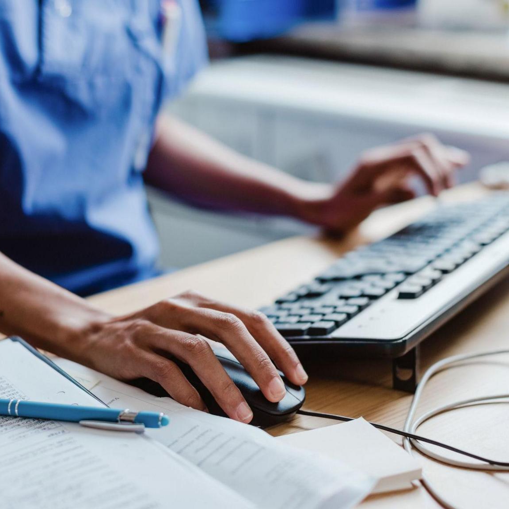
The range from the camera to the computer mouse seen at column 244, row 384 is 91.1 centimeters.
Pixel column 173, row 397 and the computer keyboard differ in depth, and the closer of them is pixel column 173, row 397.
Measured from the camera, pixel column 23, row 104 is 125.5 centimeters away.
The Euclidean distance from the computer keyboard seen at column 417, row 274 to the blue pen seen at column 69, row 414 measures 36.6 centimeters.
